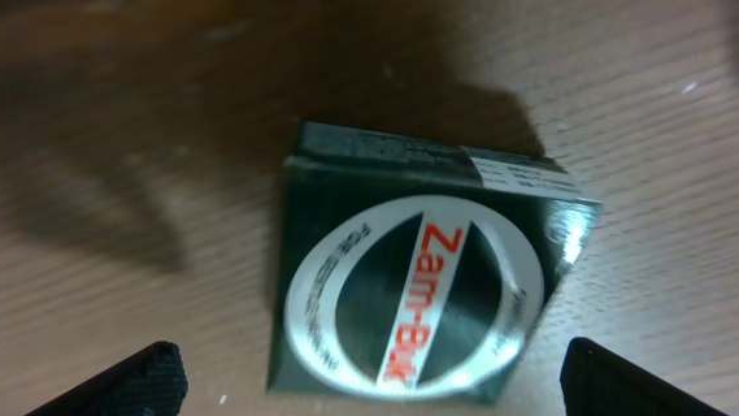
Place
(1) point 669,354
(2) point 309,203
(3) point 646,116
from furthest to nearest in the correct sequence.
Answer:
(1) point 669,354 > (3) point 646,116 > (2) point 309,203

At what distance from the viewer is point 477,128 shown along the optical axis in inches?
3.90

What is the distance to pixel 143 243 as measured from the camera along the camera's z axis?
0.347 ft

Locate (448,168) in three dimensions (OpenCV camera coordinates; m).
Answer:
(0.015, -0.008, 0.081)

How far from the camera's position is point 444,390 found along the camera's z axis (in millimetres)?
102

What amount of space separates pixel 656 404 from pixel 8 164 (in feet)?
0.446

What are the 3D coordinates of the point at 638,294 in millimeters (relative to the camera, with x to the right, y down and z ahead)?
(81, 26, 128)

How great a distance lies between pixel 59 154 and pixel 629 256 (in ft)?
0.489

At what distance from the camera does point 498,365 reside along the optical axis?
100 mm

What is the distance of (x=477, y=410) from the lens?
0.147 meters

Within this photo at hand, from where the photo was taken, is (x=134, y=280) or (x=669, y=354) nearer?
(x=134, y=280)

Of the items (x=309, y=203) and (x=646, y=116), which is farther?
(x=646, y=116)

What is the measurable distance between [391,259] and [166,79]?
0.060 m

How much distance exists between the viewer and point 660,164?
0.108 metres

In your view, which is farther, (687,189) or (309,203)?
(687,189)

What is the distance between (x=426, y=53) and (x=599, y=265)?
7.9 centimetres

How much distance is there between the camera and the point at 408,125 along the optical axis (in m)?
0.097

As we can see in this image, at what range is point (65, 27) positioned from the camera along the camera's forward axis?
8.2 cm

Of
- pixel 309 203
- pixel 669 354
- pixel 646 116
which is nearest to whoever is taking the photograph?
pixel 309 203

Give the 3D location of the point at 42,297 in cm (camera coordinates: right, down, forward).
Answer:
(-8.8, 2.4, 11.1)

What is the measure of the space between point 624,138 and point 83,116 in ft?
0.410

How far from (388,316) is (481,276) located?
2.1cm

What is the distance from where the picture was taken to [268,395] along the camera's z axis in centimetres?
13.5
